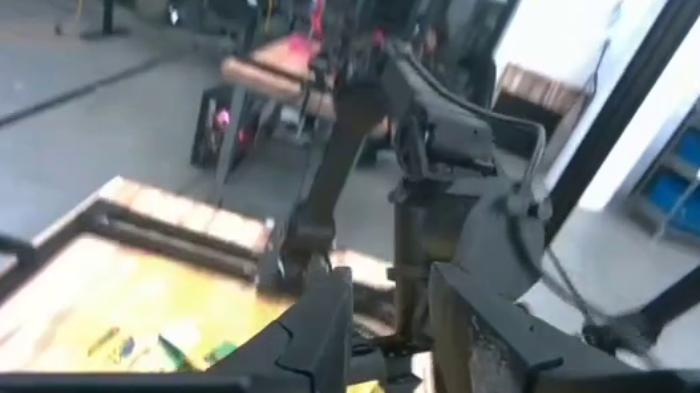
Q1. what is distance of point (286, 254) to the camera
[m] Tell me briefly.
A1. The z-distance from the camera to point (286, 254) is 0.75 metres.

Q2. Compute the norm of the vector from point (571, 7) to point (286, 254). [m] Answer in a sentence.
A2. In the real scene, point (571, 7) and point (286, 254) are separated by 4.18 metres, point to point.

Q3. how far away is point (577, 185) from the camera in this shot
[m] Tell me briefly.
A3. Point (577, 185) has a depth from the camera of 0.62 metres.

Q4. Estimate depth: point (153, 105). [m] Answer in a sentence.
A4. As far as I can tell, point (153, 105) is 3.34 metres from the camera.

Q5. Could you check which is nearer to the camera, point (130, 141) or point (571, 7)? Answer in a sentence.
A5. Of point (130, 141) and point (571, 7), the one in front from the camera's view is point (130, 141).

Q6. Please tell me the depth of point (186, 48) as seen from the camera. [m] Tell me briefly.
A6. Point (186, 48) has a depth from the camera of 4.84 metres.

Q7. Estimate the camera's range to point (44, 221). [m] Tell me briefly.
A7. The range from the camera to point (44, 221) is 1.95 metres.

